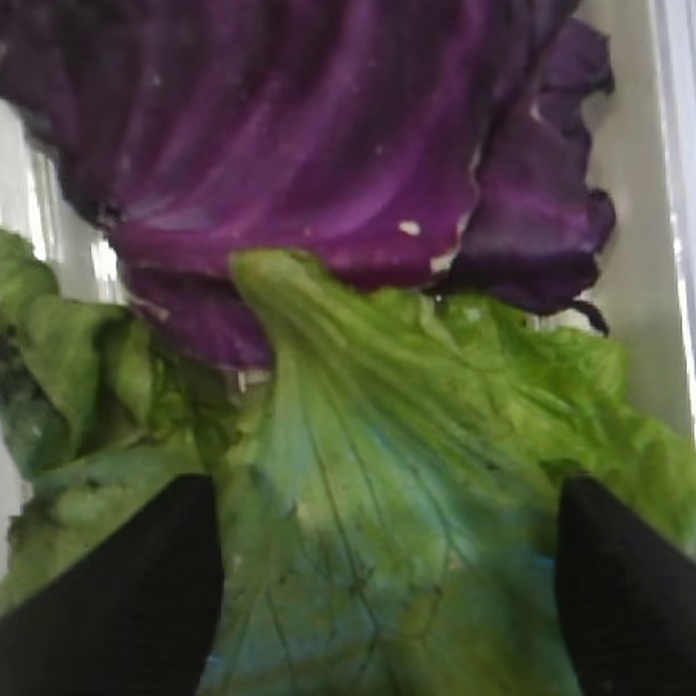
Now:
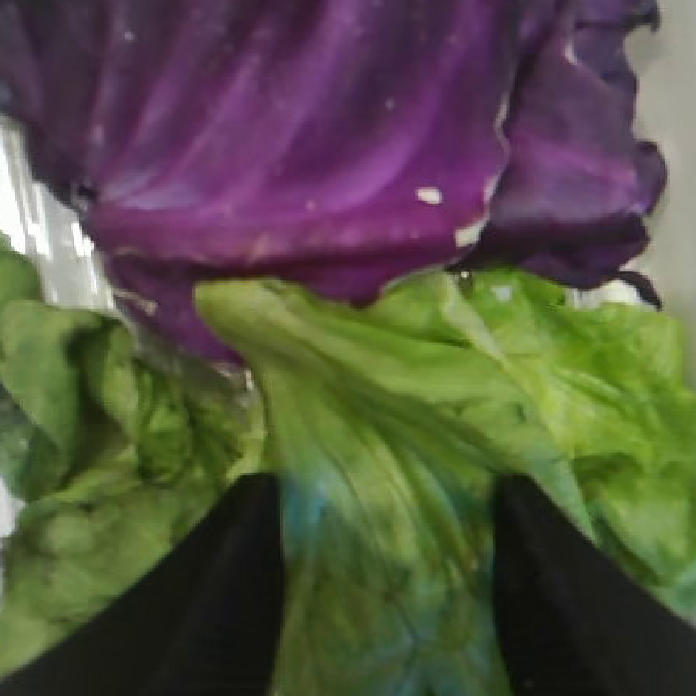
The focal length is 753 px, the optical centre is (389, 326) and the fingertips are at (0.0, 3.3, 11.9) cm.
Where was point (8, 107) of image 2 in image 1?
[47, 136]
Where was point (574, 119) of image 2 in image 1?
[537, 168]
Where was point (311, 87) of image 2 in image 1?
[313, 132]
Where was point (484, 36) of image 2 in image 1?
[463, 95]
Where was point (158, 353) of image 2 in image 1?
[168, 352]
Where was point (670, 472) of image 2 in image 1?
[611, 478]
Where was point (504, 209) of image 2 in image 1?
[474, 243]
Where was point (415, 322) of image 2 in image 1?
[404, 319]
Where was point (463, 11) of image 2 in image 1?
[445, 74]
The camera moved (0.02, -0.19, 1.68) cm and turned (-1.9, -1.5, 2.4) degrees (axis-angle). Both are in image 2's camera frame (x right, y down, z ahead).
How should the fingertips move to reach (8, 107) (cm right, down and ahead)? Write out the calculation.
In image 1: (47, 136)
Lens distortion: small
Without the rotation = (47, 136) rotated by (1.9, 1.5, -2.4) degrees = (60, 126)
Parallax in x = 60 - 8 = 52 px
Pixels from centre = 60 - 389 = -329 px
Depth = (focal length × move right - pixels from centre × move ahead) / parallax = (753 × 0.02 - (-329) × 1.68) / 52 = (15.06 - (-552.72)) / 52 = 567.78 / 52 = 10.9 cm
Right of the camera = (x - centre x) × depth / focal length = (8 - 389) × 10.9 / 753 = -5.5 cm
Down from the camera = (y - centre y) × depth / focal length = (107 - 326) × 10.9 / 753 = -3.2 cm
Offset = (right, down, depth) - fingertips = (-5.5, -3.2, 10.9) - (0.0, 3.3, 11.9) = (-5.5, -6.5, -1.0) cm
Between the fingers? no
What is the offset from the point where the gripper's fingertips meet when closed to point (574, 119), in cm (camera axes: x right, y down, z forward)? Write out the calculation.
In image 1: (537, 168)
Lens distortion: small
Without the rotation = (537, 168) rotated by (1.9, 1.5, -2.4) degrees = (551, 134)
Parallax in x = 551 - 574 = -23 px
Pixels from centre = 551 - 389 = 162 px
Depth = (focal length × move right - pixels from centre × move ahead) / parallax = (753 × 0.02 - 162 × 1.68) / (-23) = (15.06 - 272.16) / (-23) = -257.1 / (-23) = 11.2 cm
Right of the camera = (x - centre x) × depth / focal length = (574 - 389) × 11.2 / 753 = 2.8 cm
Down from the camera = (y - centre y) × depth / focal length = (119 - 326) × 11.2 / 753 = -3.1 cm
Offset = (right, down, depth) - fingertips = (2.8, -3.1, 11.2) - (0.0, 3.3, 11.9) = (2.8, -6.4, -0.7) cm
Between the fingers? no
